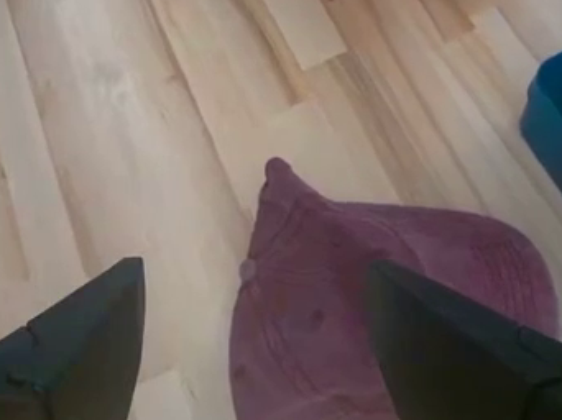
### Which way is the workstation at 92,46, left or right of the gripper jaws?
Left for the workstation at 92,46.

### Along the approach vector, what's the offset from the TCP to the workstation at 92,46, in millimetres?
About 423 millimetres along the axis.

